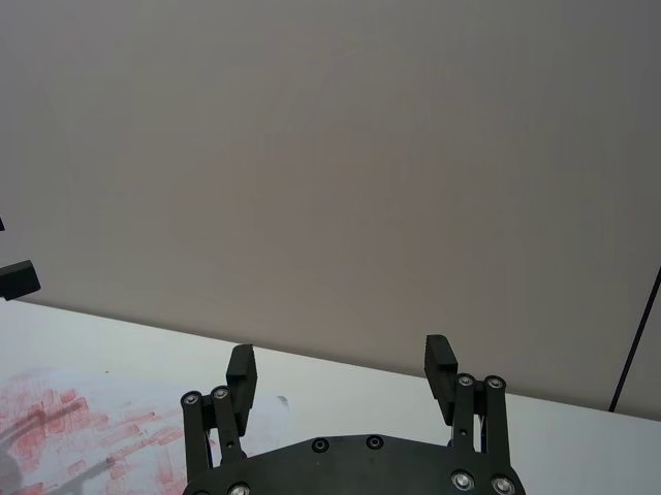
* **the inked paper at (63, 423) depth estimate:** 35.5 centimetres
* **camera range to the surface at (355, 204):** 37.8 centimetres
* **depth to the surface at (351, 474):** 9.3 centimetres
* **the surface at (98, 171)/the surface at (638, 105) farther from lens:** The surface at (98, 171)
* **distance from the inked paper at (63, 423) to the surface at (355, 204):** 32.5 centimetres
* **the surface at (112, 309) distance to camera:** 52.9 centimetres
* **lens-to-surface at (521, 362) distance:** 38.8 centimetres
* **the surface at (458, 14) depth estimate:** 29.8 centimetres
